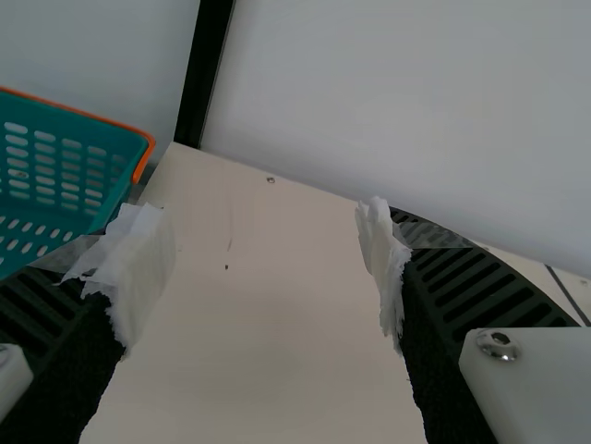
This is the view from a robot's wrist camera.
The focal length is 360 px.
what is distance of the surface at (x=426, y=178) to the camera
approx. 67.3 cm

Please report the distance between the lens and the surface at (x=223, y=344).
approx. 36.9 cm

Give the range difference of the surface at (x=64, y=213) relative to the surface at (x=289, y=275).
approx. 9.7 cm

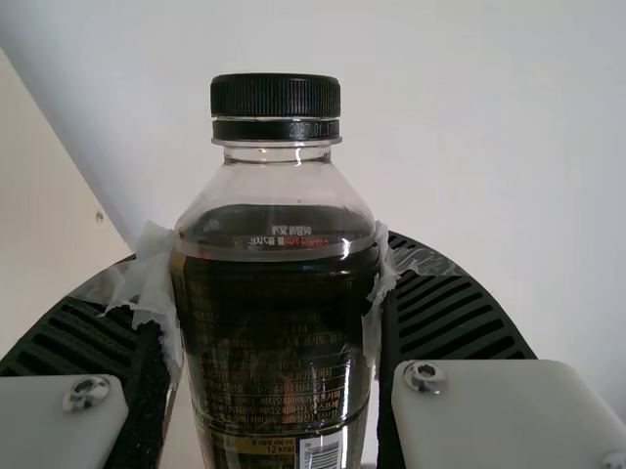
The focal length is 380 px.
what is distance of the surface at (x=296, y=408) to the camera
approx. 10.0 cm

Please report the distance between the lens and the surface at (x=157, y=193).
approx. 63.9 cm

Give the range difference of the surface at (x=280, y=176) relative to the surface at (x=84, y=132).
approx. -44.8 cm

